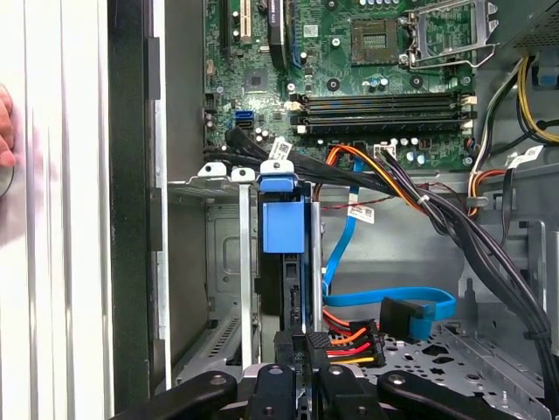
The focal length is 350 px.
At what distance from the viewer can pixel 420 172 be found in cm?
31.6

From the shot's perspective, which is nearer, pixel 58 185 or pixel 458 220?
pixel 458 220

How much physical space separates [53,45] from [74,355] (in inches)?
12.76

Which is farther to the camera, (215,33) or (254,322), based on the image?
(215,33)

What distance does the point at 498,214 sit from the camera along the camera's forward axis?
0.27m

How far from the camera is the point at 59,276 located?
356 mm

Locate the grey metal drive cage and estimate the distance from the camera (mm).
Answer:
(223, 254), 336 mm

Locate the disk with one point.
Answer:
[281,220]

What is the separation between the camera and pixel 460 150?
0.31 metres

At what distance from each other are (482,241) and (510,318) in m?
0.08

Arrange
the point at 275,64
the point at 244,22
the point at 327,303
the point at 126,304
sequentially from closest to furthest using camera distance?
the point at 126,304, the point at 327,303, the point at 275,64, the point at 244,22

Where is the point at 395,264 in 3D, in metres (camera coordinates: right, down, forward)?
(0.113, 0.048, 0.331)

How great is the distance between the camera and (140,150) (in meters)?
0.17

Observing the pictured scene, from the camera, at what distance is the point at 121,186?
16.9cm

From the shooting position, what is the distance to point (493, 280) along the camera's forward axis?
0.674 feet

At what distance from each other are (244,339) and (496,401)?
0.15 meters

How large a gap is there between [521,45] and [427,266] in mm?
200

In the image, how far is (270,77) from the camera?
32.2 cm

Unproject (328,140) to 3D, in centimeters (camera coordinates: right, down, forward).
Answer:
(4.7, -6.6, 31.4)
